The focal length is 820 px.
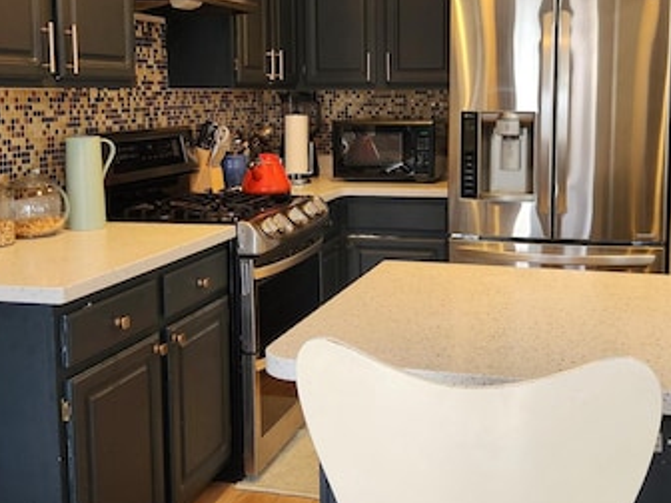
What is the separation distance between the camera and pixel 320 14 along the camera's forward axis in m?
4.00

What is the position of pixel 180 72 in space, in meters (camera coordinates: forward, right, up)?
(3.40, -0.64, 0.74)

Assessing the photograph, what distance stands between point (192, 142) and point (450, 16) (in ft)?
4.06

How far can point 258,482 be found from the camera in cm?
294

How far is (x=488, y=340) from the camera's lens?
1.41 metres

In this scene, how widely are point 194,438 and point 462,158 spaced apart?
1593 millimetres

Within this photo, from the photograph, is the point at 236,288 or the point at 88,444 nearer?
the point at 88,444

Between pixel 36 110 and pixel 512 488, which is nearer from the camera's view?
pixel 512 488

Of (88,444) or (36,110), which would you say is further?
(36,110)

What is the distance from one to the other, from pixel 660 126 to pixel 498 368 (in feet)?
7.38

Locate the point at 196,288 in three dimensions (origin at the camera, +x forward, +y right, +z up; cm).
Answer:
(254, -42, -11)

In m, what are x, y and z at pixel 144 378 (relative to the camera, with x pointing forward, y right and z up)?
(2.31, -0.51, -0.34)

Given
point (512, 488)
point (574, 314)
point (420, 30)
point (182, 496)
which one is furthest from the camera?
point (420, 30)

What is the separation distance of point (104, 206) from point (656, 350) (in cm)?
198

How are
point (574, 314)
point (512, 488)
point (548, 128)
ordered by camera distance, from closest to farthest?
point (512, 488), point (574, 314), point (548, 128)

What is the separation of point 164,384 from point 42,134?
0.95 meters

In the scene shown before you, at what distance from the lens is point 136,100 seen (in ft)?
10.5

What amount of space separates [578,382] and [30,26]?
71.8 inches

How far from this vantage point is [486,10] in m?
3.29

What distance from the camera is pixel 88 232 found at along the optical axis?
8.61 feet

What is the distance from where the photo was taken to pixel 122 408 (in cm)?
221

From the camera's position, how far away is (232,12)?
3332 mm

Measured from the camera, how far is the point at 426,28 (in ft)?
12.6
